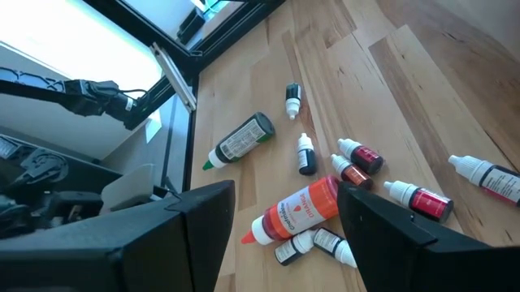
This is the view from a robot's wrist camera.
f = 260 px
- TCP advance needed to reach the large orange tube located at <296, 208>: 0.11 m
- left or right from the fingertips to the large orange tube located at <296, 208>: right
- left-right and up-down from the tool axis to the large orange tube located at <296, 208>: right 0.02 m, down 0.08 m
